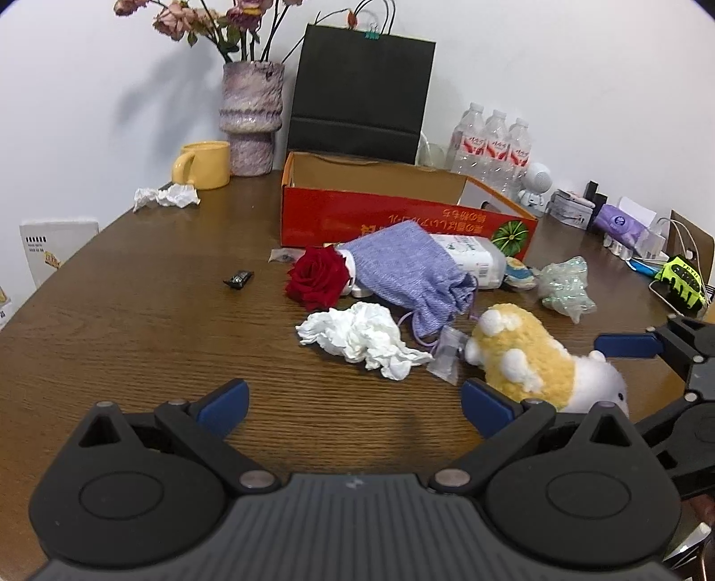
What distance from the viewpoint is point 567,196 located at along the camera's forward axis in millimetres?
726

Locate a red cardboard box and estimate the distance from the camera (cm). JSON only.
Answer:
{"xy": [401, 215], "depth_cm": 36.2}

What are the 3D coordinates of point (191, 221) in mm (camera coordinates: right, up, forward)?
(-226, 107, 410)

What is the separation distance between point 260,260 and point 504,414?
0.296 m

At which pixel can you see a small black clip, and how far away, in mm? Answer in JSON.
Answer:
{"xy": [238, 278], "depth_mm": 292}

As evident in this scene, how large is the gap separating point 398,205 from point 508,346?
213 millimetres

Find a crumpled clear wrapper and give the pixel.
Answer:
(565, 286)

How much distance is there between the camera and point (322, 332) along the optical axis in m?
0.239

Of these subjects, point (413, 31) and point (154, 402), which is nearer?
point (154, 402)

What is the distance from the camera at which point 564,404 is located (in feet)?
0.548

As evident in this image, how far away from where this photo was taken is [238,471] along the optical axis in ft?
0.200

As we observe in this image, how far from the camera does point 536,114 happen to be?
66.3cm

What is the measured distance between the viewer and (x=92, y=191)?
2.251ft

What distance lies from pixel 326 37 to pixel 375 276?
20.59 inches

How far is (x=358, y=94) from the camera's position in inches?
21.67

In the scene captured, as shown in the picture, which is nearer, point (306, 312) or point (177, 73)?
point (306, 312)

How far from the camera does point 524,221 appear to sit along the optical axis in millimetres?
388

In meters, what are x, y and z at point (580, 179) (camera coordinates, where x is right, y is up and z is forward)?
(0.648, 0.346, 0.760)

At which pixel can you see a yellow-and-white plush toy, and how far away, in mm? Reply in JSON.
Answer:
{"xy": [532, 358], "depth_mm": 175}

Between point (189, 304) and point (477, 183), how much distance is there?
0.506 m

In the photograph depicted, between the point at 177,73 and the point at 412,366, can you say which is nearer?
the point at 412,366

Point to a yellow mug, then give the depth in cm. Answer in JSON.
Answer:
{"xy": [203, 164], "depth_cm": 50.4}

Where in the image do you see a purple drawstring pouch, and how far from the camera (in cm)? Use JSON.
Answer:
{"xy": [409, 273], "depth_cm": 27.8}
